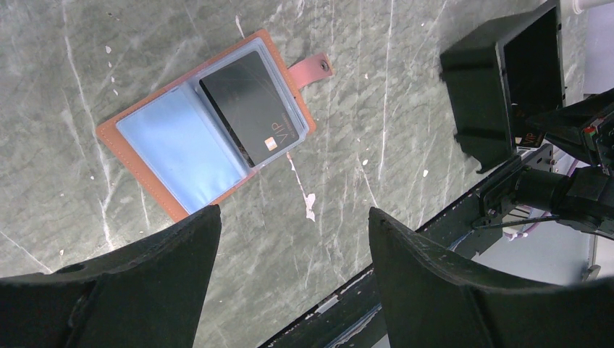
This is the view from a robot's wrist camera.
Operator: Give the coordinates of the dark credit card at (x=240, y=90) relative to where the fingertips meet when the gripper is closed, in millimetres, camera axes x forward, y right, z up.
Robot: (108, -48, 88)
Operator: Could you estimate how far the wallet is from the gripper's fingertips in each direction? Please give signed x, y, z in millimetres, where the axes are x forward, y right, z up.
Robot: (105, -83, 49)
